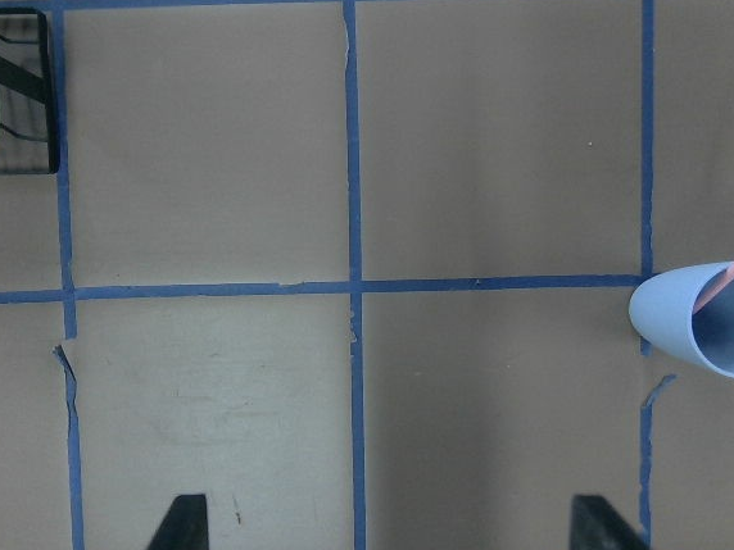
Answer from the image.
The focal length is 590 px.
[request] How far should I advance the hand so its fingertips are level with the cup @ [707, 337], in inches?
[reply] Something like 12.2 in.
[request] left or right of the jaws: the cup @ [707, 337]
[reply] Pretty sure it's right.
